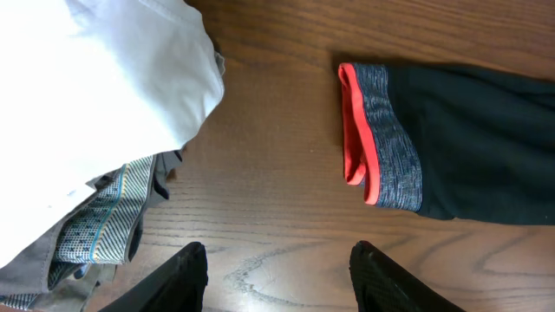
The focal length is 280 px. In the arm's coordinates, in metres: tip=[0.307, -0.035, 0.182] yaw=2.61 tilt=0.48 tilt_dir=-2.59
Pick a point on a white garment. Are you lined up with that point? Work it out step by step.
White garment: at (113, 91)
Going straight down, the gripper lands at: (232, 183)
Gap right in the picture ≈ -0.076 m
Gap up in the picture ≈ 0.068 m
Picture right, in the arm's axes = (cos(yaw), sin(yaw)) = (cos(2.61), sin(2.61)) = (-0.862, 0.507)
Picture up, in the arm's axes = (-sin(yaw), cos(yaw)) = (-0.507, -0.862)
Move = gap right · picture right + gap up · picture up = -0.076 · (-0.862, 0.507) + 0.068 · (-0.507, -0.862) = (0.031, -0.097) m
Goal = tip + move = (0.307, -0.035) + (0.031, -0.097) = (0.338, -0.132) m
Distance to move = √(0.031² + (-0.097)²) = 0.102 m
Lined up (within 0.02 m)? 0.102 ≥ 0.02, so no
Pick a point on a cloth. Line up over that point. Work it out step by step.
Cloth: at (466, 115)
Going straight down, the gripper lands at: (232, 183)
Gap right in the picture ≈ 0.277 m
Gap up in the picture ≈ 0.078 m
Picture right, in the arm's axes = (cos(yaw), sin(yaw)) = (cos(2.61), sin(2.61)) = (-0.862, 0.507)
Picture up, in the arm's axes = (-sin(yaw), cos(yaw)) = (-0.507, -0.862)
Move = gap right · picture right + gap up · picture up = 0.277 · (-0.862, 0.507) + 0.078 · (-0.507, -0.862) = (-0.278, 0.073) m
Goal = tip + move = (0.307, -0.035) + (-0.278, 0.073) = (0.029, 0.038) m
Distance to move = √((-0.278)² + 0.073²) = 0.287 m
Lined up before moving (within 0.02 m)? 0.287 ≥ 0.02, so no
